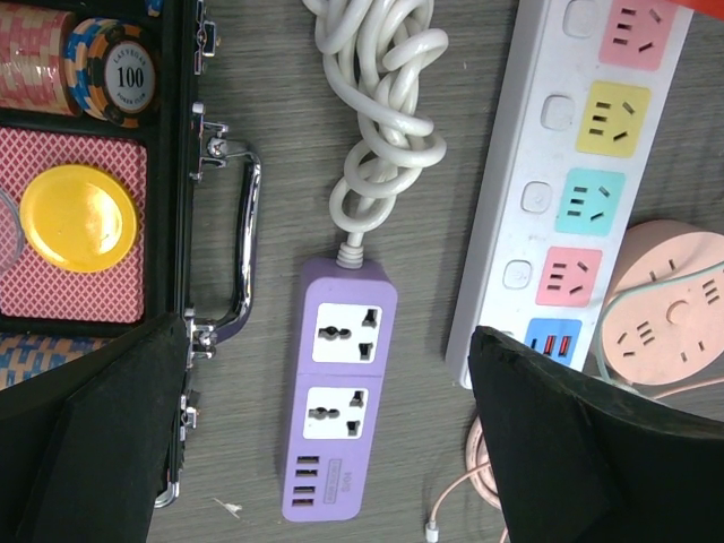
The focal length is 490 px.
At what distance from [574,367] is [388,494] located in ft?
0.503

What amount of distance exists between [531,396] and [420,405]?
22.9 centimetres

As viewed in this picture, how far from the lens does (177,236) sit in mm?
217

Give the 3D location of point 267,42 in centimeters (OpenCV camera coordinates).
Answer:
(-4.5, -11.0, 23.2)

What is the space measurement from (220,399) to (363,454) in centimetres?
9.1

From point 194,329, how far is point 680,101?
29.7cm

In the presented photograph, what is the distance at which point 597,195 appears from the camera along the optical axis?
0.261 m

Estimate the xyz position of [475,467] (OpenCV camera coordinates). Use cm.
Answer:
(7.5, 12.9, 32.4)

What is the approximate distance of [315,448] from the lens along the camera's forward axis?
0.278 metres

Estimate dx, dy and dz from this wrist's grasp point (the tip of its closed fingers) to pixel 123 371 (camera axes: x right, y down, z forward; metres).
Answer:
(-0.039, 0.002, -0.051)

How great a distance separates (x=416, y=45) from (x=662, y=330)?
229 mm

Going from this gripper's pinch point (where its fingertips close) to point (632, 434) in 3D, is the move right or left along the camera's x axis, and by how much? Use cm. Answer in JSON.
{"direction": "right", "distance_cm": 4.7}

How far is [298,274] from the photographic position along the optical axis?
0.898 feet

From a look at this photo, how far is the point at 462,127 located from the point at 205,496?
276 millimetres

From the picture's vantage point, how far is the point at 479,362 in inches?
5.35

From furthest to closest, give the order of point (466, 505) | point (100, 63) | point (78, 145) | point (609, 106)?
point (466, 505)
point (609, 106)
point (78, 145)
point (100, 63)

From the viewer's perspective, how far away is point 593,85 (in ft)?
0.790

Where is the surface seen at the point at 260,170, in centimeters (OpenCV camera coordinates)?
(-5.1, -5.1, 24.3)

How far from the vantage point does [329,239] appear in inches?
10.65

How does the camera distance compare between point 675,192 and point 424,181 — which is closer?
point 424,181

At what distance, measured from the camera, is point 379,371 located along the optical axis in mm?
270

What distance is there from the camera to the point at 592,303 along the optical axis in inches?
11.17

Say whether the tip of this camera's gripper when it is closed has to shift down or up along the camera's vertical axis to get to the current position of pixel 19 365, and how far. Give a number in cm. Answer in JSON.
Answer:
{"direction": "down", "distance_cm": 2.5}

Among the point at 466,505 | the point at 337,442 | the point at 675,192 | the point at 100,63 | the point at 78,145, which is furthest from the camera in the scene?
the point at 466,505

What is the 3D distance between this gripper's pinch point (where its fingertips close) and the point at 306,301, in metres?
0.100

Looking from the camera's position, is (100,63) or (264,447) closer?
(100,63)
